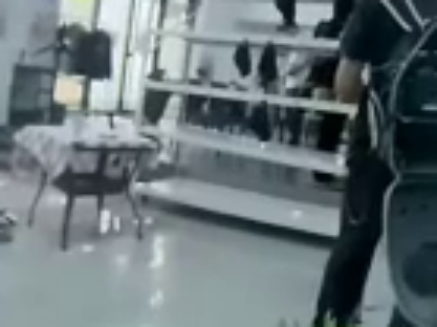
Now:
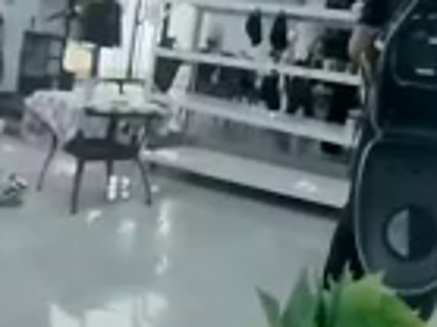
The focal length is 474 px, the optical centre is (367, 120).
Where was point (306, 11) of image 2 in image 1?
[295, 40]
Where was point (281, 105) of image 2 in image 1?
[272, 135]
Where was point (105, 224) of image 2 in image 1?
[97, 259]
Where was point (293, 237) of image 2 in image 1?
[287, 267]
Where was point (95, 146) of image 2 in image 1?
[86, 180]
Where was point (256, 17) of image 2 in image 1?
[244, 48]
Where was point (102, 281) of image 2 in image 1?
[95, 317]
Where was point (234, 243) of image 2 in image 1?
[226, 277]
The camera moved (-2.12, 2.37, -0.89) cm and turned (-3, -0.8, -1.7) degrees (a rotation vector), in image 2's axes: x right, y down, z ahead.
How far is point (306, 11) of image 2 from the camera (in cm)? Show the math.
Same point in image 1: (295, 40)
Lens distortion: small
With the camera's turn undone = (295, 40) rotated by (3, 0.8, 1.7) degrees = (304, 12)
Shift in x = 304 - 306 = -2 px, too small to triangulate
Depth: about 320.4 cm
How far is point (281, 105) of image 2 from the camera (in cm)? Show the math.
Same point in image 1: (272, 135)
Lens distortion: small
With the camera's turn undone = (272, 135) rotated by (3, 0.8, 1.7) degrees = (279, 107)
Shift in x = 279 - 281 = -2 px, too small to triangulate
Depth: about 343.0 cm
